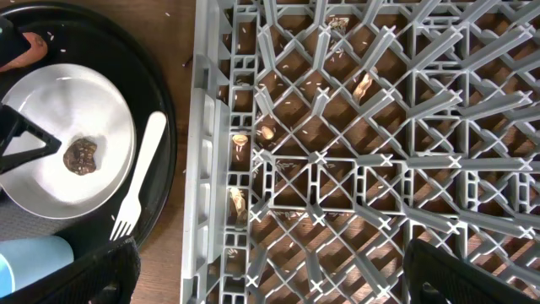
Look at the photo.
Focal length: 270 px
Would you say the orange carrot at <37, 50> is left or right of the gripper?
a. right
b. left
b. left
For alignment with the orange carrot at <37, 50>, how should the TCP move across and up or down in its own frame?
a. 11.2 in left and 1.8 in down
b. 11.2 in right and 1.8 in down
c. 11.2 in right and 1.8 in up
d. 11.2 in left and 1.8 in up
d. 11.2 in left and 1.8 in up
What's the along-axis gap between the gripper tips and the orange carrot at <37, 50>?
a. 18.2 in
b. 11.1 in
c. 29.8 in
b. 11.1 in
